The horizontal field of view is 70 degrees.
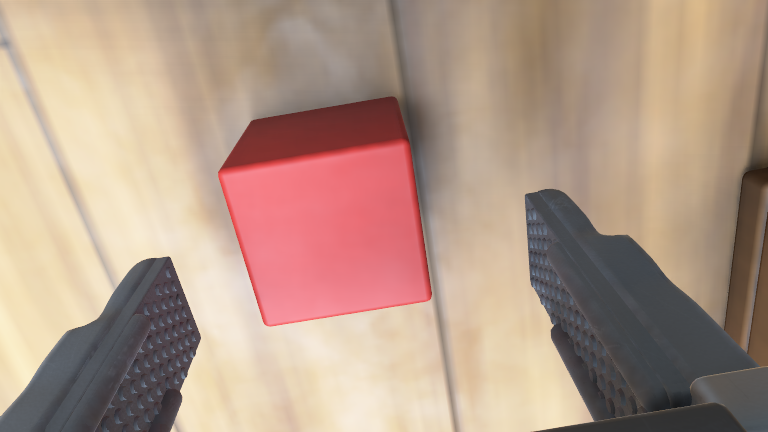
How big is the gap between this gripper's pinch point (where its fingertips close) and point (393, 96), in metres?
0.064

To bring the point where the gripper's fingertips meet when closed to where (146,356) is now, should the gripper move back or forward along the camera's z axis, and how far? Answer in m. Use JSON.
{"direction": "back", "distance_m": 0.028}

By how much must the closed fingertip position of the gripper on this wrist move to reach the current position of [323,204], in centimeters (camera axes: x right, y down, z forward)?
(-0.8, -1.8, -0.8)

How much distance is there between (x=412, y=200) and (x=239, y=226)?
0.046m

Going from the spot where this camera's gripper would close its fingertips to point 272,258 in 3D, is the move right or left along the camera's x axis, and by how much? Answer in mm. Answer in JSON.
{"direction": "left", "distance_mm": 23}

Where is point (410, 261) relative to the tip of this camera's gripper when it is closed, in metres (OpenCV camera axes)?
(0.015, -0.002, 0.001)

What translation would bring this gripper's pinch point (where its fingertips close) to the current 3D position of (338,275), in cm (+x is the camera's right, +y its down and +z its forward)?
(-0.5, 0.2, 0.2)

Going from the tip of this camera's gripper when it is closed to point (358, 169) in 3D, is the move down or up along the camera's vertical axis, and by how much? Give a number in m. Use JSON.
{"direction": "up", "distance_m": 0.026}

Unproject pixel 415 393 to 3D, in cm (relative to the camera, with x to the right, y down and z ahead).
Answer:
(1.4, 7.7, 23.9)

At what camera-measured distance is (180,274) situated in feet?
0.685

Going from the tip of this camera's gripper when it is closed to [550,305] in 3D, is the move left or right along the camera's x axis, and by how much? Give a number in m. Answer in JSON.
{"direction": "right", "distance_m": 0.049}

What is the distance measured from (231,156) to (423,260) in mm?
59

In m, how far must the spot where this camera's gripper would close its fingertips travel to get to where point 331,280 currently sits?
0.008

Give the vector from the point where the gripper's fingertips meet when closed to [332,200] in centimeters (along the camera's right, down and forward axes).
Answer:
(-0.6, -1.9, -0.8)

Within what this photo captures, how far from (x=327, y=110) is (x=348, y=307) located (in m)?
0.064

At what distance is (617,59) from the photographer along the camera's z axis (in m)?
0.182

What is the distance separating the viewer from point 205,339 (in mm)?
222

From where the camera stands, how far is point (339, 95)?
183mm

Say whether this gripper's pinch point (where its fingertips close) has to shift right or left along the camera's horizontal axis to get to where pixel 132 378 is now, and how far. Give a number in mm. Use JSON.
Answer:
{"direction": "left", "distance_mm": 46}

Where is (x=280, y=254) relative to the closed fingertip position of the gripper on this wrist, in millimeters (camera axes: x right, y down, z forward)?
(-20, -4, -2)
